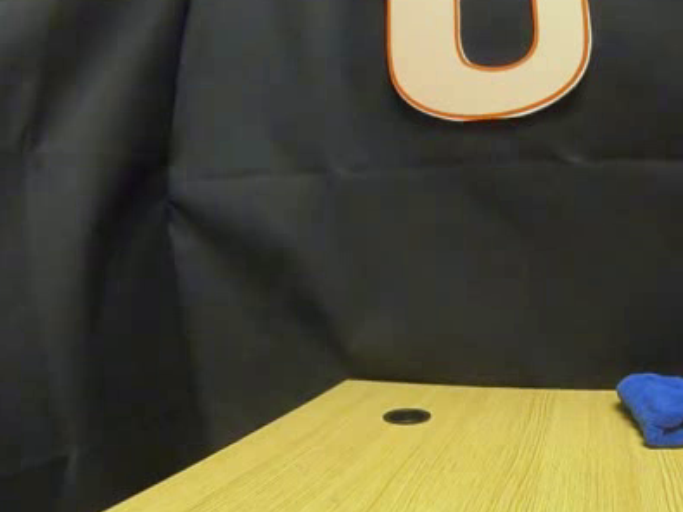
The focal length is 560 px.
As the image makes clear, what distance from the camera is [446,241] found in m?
0.70

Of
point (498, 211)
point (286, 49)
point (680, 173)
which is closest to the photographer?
point (680, 173)

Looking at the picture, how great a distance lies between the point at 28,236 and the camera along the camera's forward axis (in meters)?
0.55

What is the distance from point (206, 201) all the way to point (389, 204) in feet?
0.87

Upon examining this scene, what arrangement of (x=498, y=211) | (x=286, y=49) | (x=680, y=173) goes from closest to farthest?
1. (x=680, y=173)
2. (x=498, y=211)
3. (x=286, y=49)

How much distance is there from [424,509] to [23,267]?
0.49 metres

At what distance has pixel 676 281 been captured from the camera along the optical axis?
57.9 cm

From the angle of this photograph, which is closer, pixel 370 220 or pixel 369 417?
pixel 369 417

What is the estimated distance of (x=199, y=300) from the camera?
0.80 meters

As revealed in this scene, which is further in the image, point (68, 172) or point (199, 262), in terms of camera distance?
point (199, 262)

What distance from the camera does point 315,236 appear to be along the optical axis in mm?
770

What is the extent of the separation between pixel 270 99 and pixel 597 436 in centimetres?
65.4

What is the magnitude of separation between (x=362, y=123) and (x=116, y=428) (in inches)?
21.48

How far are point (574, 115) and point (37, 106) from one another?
2.099 ft

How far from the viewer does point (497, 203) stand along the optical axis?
66.8 centimetres

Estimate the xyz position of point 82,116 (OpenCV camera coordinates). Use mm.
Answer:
(-328, -196, 615)

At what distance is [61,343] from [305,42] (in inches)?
21.83

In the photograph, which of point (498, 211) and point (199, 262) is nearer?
point (498, 211)

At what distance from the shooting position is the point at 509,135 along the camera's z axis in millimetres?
651

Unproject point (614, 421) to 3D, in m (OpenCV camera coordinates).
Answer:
(0.304, 0.213, 0.544)

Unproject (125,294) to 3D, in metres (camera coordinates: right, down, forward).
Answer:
(-0.282, 0.050, 0.678)

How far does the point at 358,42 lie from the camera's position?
28.70 inches

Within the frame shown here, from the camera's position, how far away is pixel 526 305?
67.0cm
